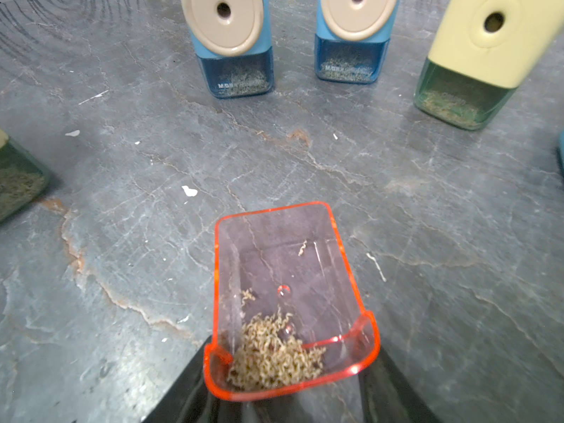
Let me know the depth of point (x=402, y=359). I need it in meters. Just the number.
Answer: 0.097
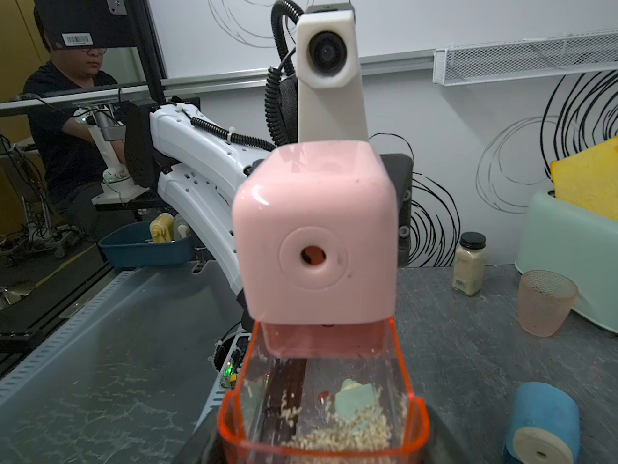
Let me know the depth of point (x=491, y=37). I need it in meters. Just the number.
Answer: 0.563
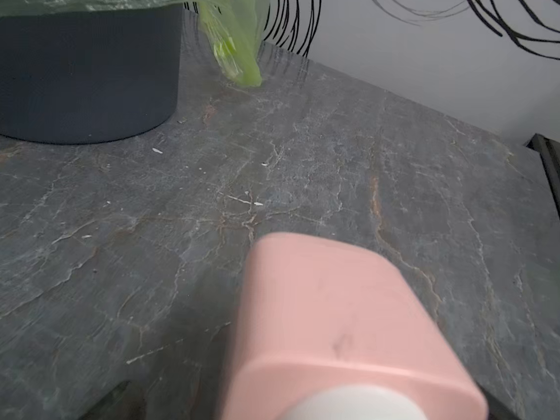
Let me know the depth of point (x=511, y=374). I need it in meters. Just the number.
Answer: 0.172
